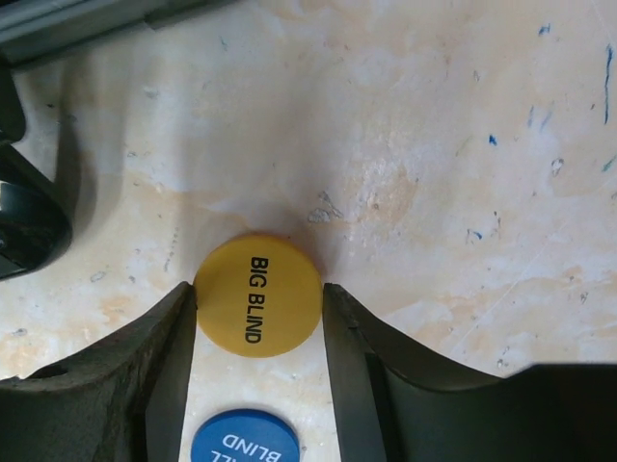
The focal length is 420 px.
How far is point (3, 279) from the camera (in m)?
0.144
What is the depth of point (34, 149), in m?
0.140
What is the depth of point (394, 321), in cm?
16.5
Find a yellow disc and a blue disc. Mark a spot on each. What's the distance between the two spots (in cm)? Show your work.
Yellow disc: pixel (258, 295), depth ≈ 14.4 cm
Blue disc: pixel (245, 435), depth ≈ 18.0 cm
Gap in the image plane ≈ 6.7 cm
Depth gap = 18.0 − 14.4 = 3.6 cm
Straight-line distance = √(gap in the image plane² + depth gap²) = √(6.7² + 3.6²) = 7.6 cm
